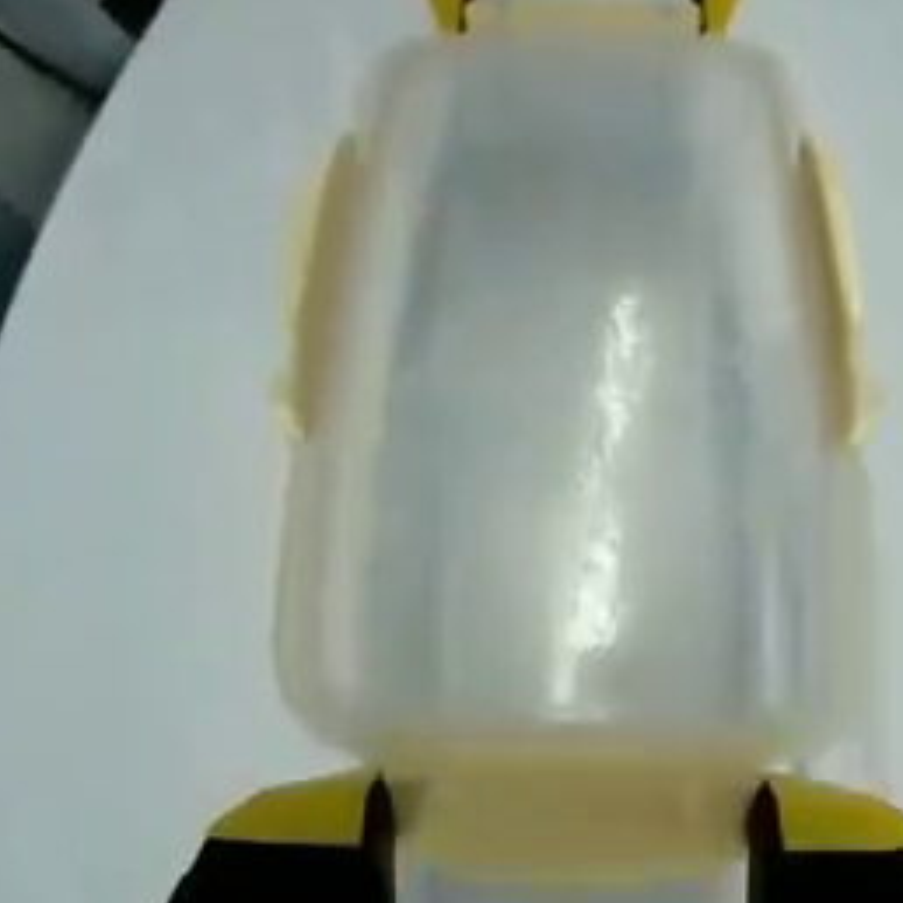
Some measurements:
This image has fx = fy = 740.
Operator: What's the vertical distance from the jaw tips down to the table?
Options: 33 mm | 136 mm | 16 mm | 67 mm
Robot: 67 mm
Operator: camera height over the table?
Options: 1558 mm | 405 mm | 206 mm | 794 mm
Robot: 206 mm
